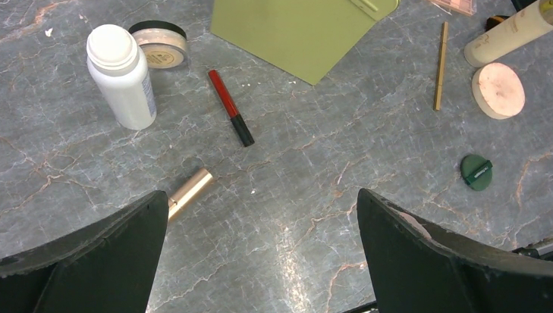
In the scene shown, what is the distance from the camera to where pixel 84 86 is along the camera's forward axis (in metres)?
0.351

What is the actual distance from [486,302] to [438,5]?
1.886ft

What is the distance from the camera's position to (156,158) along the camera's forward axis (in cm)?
35.8

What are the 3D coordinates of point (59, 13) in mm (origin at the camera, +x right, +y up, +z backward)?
(-246, 162, -358)

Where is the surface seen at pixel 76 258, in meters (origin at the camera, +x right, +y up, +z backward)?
(-0.047, -0.024, -0.074)

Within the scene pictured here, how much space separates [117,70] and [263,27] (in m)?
0.183

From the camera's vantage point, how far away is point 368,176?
0.429 meters

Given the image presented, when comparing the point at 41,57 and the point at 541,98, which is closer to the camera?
the point at 41,57

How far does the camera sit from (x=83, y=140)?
0.340 metres

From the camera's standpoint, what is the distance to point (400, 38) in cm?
49.0

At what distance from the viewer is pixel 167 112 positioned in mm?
371

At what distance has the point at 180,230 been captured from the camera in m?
0.351

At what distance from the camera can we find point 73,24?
14.19 inches

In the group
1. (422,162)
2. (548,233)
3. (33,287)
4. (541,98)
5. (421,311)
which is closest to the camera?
(33,287)

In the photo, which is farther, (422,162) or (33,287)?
(422,162)

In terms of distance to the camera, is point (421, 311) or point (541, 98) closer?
point (421, 311)

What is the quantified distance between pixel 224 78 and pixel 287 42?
0.288ft

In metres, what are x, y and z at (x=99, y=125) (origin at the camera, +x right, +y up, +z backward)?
(-0.192, 0.034, -0.348)

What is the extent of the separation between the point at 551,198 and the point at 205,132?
1.730ft

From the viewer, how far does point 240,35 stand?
0.388 metres

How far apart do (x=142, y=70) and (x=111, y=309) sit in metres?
0.202

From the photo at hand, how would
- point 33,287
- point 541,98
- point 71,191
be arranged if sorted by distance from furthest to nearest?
point 541,98 → point 71,191 → point 33,287

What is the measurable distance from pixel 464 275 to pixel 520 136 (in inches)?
22.24
